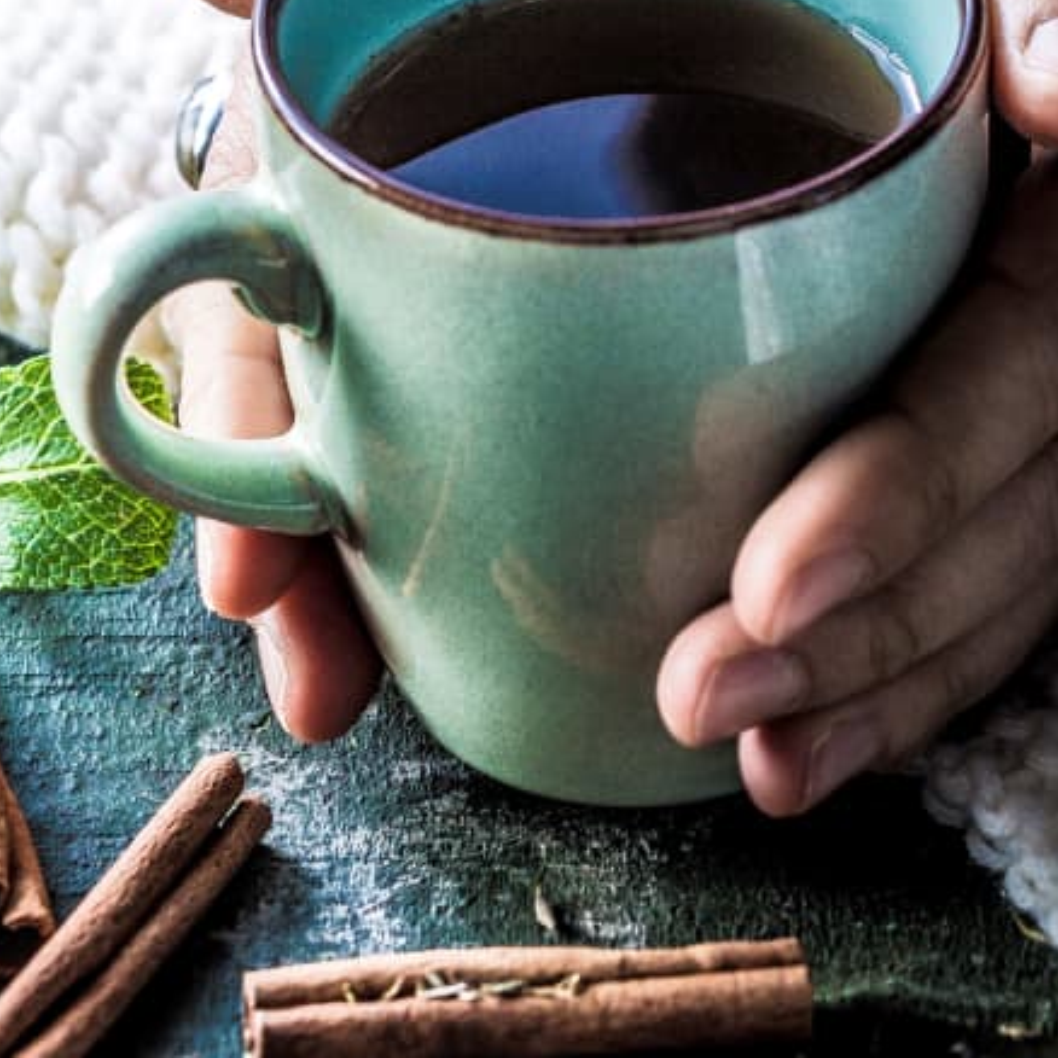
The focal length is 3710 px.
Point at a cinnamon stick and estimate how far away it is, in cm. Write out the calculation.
Location: (506, 969)
Edges: (245, 984), (800, 950)
Apparent size = √((800 - 245)² + (984 - 950)²) = 556 px
Actual size ≈ 6.5 cm
Depth = focal length × actual size / apparent size = 3710 × 6.5 / 556 = 43.4 cm
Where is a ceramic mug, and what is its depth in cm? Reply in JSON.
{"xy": [551, 339], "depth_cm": 39.6}
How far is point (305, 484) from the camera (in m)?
0.436
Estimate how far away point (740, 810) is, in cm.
45.8
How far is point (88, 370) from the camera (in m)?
0.411
